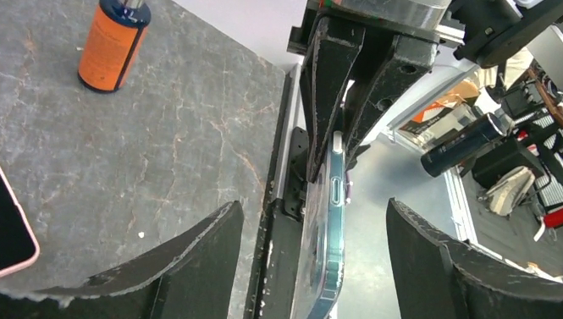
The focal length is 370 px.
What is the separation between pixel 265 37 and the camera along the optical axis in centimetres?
77.9

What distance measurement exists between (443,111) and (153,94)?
712mm

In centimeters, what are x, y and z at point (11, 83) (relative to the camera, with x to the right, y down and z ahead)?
(-32.0, -9.1, 46.7)

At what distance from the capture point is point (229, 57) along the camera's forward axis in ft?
2.38

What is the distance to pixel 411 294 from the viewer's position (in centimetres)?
10.4

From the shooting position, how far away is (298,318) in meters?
0.20

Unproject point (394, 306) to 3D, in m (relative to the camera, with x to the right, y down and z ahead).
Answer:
(0.195, 0.256, 0.615)

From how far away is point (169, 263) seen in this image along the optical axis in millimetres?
85

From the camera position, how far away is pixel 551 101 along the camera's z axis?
2814 mm

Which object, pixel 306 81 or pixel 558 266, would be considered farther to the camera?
pixel 558 266

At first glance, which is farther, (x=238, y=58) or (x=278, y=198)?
(x=238, y=58)

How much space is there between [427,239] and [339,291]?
84 millimetres

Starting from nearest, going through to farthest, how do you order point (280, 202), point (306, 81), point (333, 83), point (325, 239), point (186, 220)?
point (325, 239)
point (333, 83)
point (306, 81)
point (186, 220)
point (280, 202)

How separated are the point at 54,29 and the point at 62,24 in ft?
0.05

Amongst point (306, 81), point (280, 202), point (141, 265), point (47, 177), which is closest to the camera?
point (141, 265)

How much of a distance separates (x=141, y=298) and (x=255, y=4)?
2.461 ft

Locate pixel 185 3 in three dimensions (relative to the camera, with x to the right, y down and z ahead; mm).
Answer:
(-186, -307, 738)

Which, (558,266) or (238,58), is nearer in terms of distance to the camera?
(238,58)

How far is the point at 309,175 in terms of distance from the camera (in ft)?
0.83

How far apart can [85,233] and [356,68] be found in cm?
36.0

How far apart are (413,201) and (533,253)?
10.135 ft

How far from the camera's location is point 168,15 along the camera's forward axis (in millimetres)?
691

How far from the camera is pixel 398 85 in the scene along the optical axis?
19.0 cm
